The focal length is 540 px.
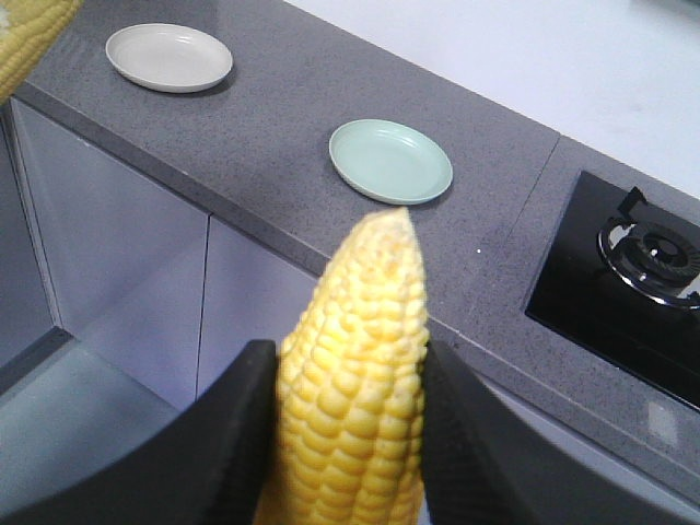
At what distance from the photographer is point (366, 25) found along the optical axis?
3.722 ft

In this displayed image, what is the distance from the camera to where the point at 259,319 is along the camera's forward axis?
86.6 centimetres

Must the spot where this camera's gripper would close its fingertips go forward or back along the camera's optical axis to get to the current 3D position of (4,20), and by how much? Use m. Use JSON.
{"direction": "forward", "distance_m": 0.171}

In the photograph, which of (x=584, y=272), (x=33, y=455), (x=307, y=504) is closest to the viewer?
(x=307, y=504)

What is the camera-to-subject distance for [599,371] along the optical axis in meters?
0.665

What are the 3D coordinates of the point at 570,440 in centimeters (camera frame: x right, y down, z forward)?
(26.8, 24.1, 66.8)

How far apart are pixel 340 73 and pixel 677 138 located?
24.47 inches

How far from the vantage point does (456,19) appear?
1.043 metres

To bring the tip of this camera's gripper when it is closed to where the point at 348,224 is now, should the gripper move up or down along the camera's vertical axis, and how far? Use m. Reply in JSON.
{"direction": "up", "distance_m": 0.057}

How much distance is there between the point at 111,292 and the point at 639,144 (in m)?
1.054

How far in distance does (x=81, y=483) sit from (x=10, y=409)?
1544mm

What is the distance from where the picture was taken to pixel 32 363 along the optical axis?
1.387m

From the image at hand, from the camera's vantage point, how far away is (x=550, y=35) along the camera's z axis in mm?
983

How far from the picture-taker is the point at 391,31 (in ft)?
3.668

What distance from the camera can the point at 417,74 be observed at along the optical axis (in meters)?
1.095

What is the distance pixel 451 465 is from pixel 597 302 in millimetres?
730

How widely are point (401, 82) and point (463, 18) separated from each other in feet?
0.538

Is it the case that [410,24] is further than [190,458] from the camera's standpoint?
Yes

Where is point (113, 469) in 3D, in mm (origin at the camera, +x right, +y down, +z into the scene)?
(-30, 29, 69)

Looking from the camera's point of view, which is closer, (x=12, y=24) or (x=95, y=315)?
(x=12, y=24)

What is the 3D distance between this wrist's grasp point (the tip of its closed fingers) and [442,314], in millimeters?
564

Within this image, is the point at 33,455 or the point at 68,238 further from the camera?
the point at 33,455

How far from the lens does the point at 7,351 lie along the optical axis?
4.132 feet

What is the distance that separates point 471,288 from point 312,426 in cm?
62.7

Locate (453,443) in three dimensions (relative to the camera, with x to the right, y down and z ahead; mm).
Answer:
(17, 33, 90)

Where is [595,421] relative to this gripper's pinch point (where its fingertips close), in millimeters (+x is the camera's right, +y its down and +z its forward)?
(280, 174, 505)

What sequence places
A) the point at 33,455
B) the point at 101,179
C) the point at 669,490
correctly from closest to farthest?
the point at 669,490, the point at 101,179, the point at 33,455
